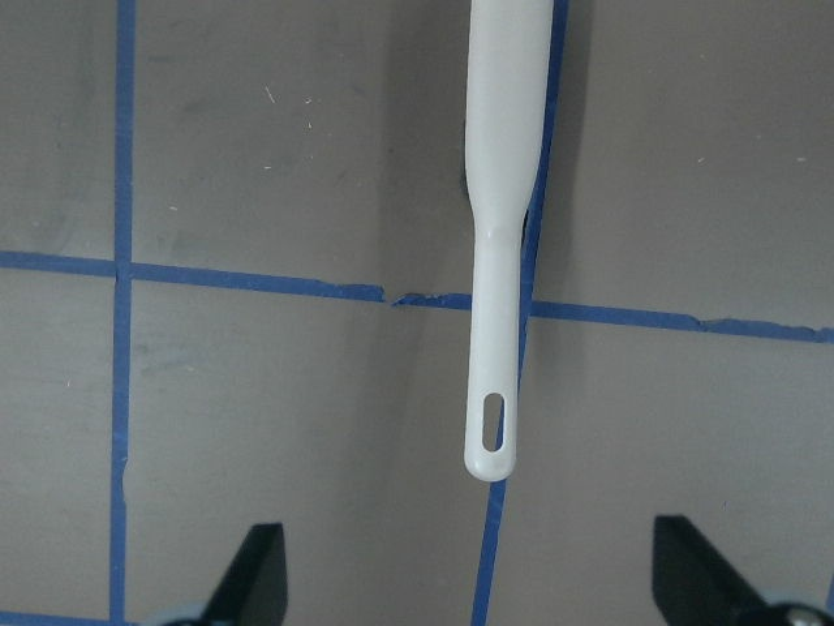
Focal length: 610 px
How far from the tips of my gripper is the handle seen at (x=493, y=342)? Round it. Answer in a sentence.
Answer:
The straight-line distance between the gripper tips and the handle seen at (x=493, y=342) is 14 centimeters.
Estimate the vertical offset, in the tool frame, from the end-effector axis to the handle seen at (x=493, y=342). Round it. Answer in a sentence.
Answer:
The up/down move of the end effector in its own frame that lines it up with the handle seen at (x=493, y=342) is 3 centimeters up.
